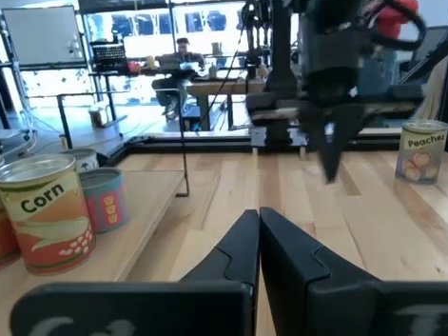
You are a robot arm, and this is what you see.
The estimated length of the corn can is 114 millimetres.
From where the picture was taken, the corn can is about 272 millimetres away.
